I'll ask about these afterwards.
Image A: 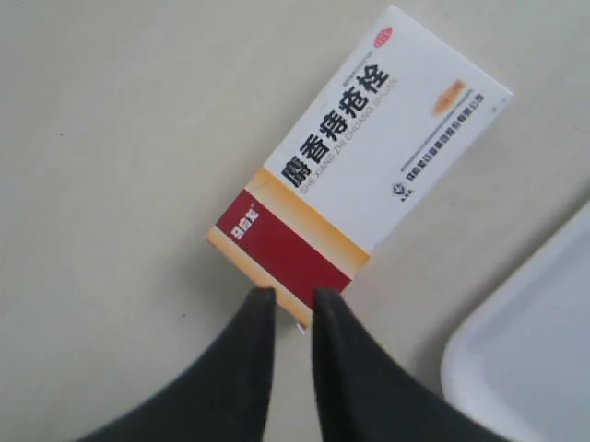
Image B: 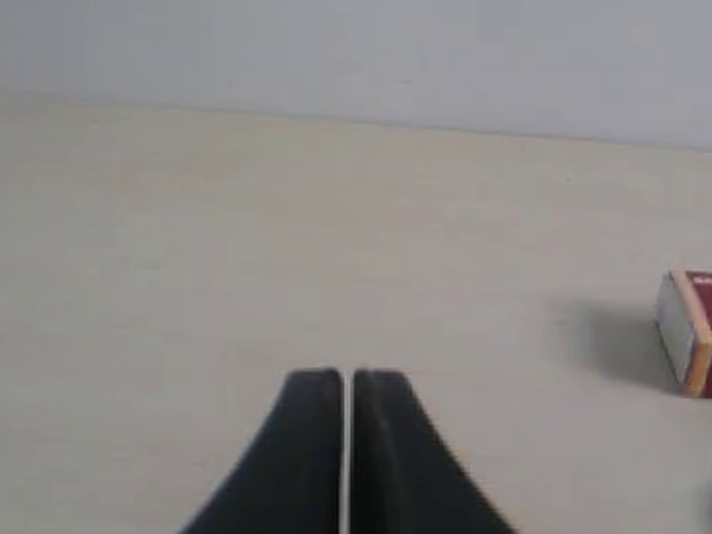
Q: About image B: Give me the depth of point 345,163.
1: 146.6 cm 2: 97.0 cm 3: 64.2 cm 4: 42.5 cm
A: 3
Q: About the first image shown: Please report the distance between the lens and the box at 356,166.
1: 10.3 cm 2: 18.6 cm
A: 2
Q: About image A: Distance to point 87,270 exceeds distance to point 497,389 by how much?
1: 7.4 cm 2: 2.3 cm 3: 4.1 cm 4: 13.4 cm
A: 3
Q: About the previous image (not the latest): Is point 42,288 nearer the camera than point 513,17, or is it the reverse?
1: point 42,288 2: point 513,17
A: 2
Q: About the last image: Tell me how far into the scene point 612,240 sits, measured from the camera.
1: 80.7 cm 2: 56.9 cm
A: 2
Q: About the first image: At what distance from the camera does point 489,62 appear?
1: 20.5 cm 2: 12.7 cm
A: 1
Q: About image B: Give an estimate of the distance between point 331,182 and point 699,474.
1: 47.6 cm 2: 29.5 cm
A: 2
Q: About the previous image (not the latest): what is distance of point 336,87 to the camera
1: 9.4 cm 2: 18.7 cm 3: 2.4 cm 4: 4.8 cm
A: 2
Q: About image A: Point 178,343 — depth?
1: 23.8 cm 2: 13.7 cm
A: 1
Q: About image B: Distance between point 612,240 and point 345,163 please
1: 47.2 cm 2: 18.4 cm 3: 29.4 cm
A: 2
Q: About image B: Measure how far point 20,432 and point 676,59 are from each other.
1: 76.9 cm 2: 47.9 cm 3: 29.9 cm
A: 2
